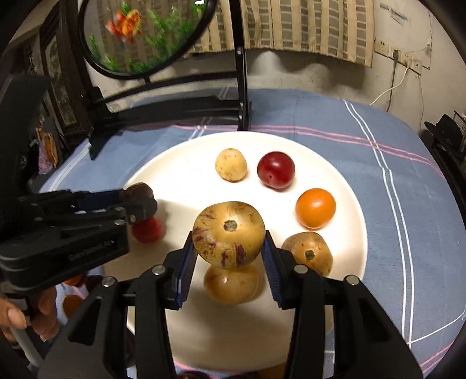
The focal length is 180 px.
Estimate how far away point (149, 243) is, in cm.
16.5
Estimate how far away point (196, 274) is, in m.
0.14
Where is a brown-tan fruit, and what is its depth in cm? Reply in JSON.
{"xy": [308, 252], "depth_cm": 11.7}
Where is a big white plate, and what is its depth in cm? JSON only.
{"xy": [181, 157], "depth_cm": 22.7}
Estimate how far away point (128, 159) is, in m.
0.27
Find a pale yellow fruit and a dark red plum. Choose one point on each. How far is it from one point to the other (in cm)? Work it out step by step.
Pale yellow fruit: pixel (231, 164), depth ≈ 19.2 cm
Dark red plum: pixel (275, 170), depth ≈ 17.5 cm
Offset in the image plane ≈ 4.5 cm
Depth offset = 19.2 − 17.5 = 1.7 cm
Distance = √(offset in the image plane² + depth offset²) = √(4.5² + 1.7²) = 4.8 cm
